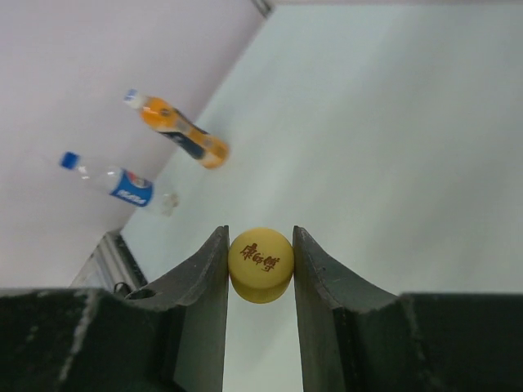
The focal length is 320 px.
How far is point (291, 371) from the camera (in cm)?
41.3
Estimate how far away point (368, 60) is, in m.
0.548
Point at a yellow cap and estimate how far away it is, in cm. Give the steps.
Pixel: (260, 252)
Endpoints: (261, 228), (261, 303)
Size in the image = 303 − 228 = 75 px
Physical size ≈ 3.1 cm
Distance = focal length × physical size ÷ size in the image = 320 × 3.1 ÷ 75 = 13.2 cm
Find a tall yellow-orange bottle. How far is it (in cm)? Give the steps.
Pixel: (158, 114)
Endpoints: (127, 94), (224, 161)
Size in the image = √((224 − 127)² + (161 − 94)²) = 118 px
Physical size ≈ 22.1 cm
Distance = focal length × physical size ÷ size in the image = 320 × 22.1 ÷ 118 = 59.9 cm
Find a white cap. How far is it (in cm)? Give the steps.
Pixel: (135, 100)
Endpoints: (127, 94), (144, 105)
Size in the image = √((144 − 127)² + (105 − 94)²) = 20 px
Physical size ≈ 3.3 cm
Distance = focal length × physical size ÷ size in the image = 320 × 3.3 ÷ 20 = 52.8 cm
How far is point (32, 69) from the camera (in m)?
0.621
